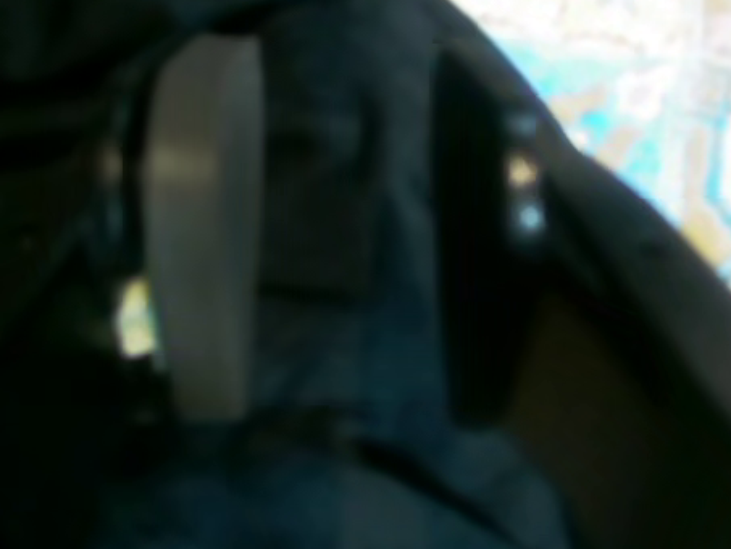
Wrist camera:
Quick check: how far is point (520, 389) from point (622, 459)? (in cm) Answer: 2.0 cm
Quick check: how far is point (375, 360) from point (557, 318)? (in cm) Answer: 9.8 cm
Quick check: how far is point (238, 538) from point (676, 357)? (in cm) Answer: 12.9 cm
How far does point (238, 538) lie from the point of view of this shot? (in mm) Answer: 179 mm
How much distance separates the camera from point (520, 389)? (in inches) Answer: 3.9 in
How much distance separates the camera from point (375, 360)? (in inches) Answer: 7.2 in
